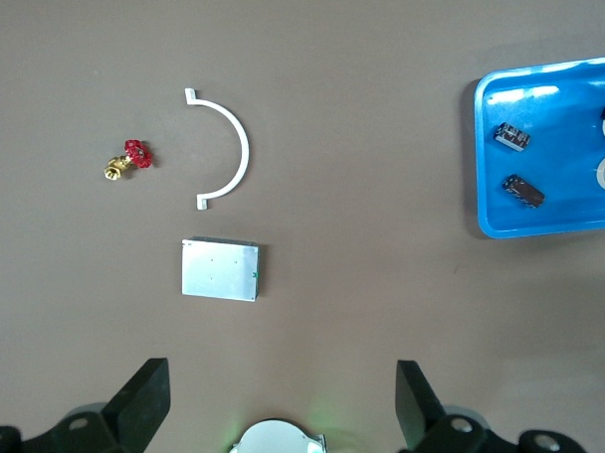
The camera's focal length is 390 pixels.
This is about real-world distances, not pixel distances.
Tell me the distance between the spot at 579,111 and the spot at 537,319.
36.1 cm
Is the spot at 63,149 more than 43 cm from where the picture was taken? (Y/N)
Y
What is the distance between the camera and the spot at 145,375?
13.3 cm
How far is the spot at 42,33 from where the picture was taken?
64.3 cm
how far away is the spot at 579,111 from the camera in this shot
61.5 cm
